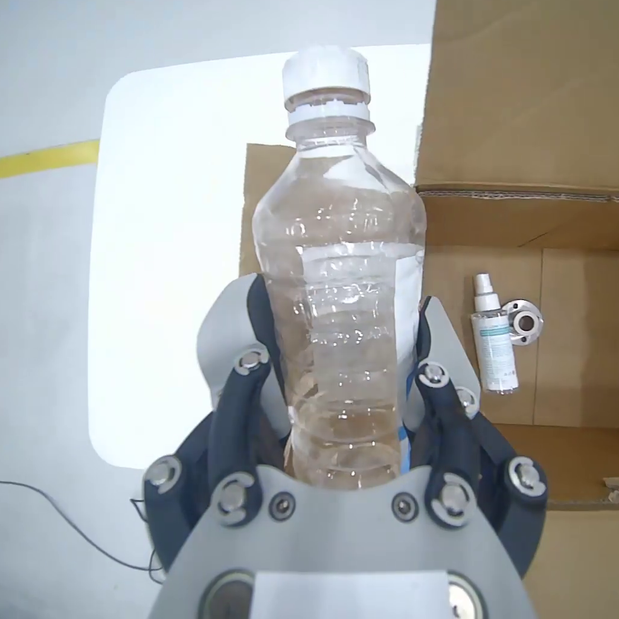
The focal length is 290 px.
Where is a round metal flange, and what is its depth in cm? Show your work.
Pixel: (524, 316)
Opposite edges: (518, 299), (530, 343)
Span in the image = sqrt((530 - 518)**2 + (343 - 299)**2) = 46 px
Actual span ~ 5.4 cm
Distance from the camera = focal length * actual span / span in the image = 290 * 5.4 / 46 = 34.0 cm
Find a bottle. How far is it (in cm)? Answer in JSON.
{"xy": [339, 227], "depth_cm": 9.1}
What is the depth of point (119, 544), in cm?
99.8
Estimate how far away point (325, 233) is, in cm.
9.1
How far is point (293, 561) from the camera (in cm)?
4.9
